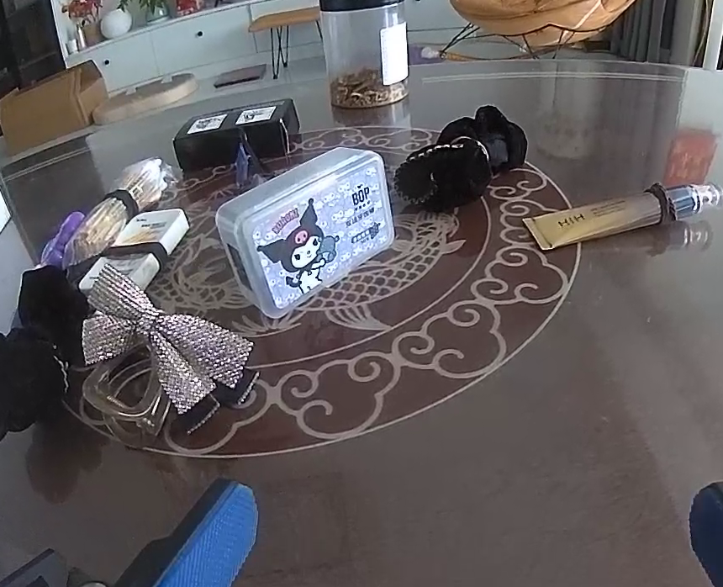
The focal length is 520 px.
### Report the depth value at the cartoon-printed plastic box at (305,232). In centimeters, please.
The cartoon-printed plastic box at (305,232) sits about 26.0 centimeters away.

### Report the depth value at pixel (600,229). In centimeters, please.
Pixel (600,229) sits about 28.8 centimeters away.

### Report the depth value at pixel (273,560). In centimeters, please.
Pixel (273,560) sits about 17.3 centimeters away.

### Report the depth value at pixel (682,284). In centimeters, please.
Pixel (682,284) sits about 25.2 centimeters away.

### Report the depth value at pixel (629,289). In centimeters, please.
Pixel (629,289) sits about 25.5 centimeters away.

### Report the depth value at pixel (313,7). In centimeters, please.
Pixel (313,7) sits about 244.6 centimeters away.

